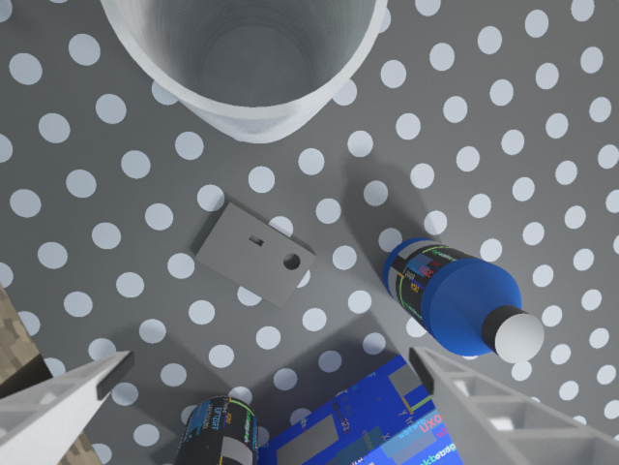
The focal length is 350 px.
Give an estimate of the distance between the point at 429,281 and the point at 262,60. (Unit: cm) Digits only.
21.3
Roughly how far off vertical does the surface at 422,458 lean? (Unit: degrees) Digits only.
90
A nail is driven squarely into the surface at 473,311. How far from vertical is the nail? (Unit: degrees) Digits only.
53
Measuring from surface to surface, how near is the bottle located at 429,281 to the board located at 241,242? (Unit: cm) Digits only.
6.5
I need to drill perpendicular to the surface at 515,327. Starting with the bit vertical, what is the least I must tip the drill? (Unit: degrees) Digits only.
0
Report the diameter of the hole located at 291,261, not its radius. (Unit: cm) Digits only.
1.5
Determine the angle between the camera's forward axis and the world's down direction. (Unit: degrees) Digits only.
12
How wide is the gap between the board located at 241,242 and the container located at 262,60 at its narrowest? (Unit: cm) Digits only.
5.0
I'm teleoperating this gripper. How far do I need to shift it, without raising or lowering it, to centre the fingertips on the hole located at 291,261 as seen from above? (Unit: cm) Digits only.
2.8
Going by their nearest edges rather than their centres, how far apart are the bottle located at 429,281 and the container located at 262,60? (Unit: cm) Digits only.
13.4
